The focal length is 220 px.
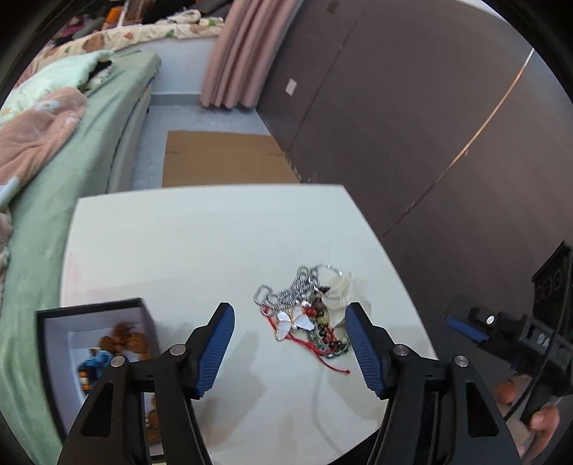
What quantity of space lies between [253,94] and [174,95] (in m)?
0.588

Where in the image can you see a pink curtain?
[243,53]

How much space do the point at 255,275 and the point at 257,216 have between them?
8.5cm

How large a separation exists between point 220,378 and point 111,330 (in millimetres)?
104

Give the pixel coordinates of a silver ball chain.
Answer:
(287, 289)

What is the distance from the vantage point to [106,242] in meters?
0.182

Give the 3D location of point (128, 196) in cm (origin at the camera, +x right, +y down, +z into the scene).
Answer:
(-20.5, -6.7, 22.2)

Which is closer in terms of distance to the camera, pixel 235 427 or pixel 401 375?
pixel 401 375

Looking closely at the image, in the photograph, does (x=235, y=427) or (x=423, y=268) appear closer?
(x=235, y=427)

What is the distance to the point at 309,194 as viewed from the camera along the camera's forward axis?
1.142 ft

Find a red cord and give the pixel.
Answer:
(310,344)

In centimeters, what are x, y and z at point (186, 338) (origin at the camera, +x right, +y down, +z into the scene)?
(-9.2, 8.1, 17.2)

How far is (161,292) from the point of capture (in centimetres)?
18.5

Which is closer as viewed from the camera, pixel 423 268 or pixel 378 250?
pixel 378 250

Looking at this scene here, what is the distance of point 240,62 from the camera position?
1008 mm

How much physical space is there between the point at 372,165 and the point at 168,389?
822 millimetres

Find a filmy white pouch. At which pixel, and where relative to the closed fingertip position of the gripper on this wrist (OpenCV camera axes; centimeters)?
(340, 291), offset (6.4, 1.7, 12.9)

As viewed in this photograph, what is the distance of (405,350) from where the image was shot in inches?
2.81

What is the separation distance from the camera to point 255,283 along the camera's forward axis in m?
0.231

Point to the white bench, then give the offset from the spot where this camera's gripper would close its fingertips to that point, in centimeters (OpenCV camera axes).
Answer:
(186, 244), offset (-11.1, -4.0, 9.3)

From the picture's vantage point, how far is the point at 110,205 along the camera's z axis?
0.205m

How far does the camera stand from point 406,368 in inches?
2.42
